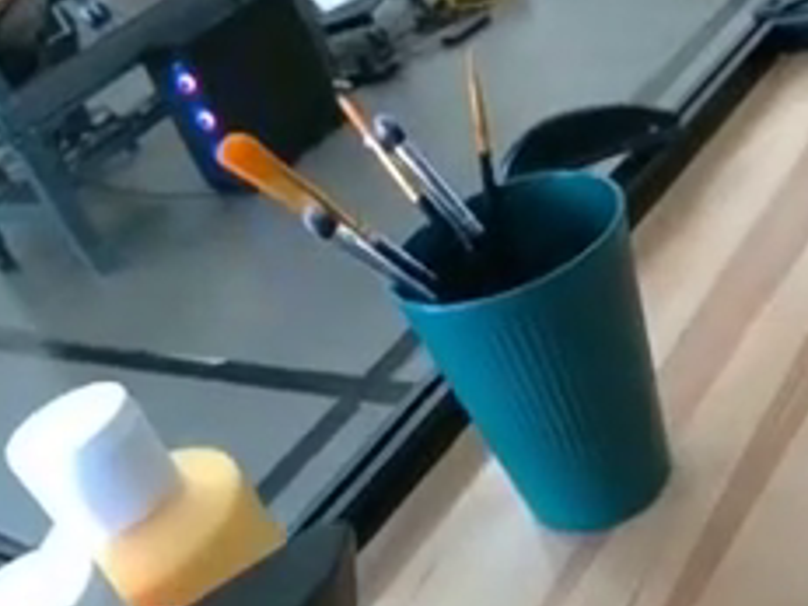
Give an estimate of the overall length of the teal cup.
119 mm

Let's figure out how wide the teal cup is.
66 mm

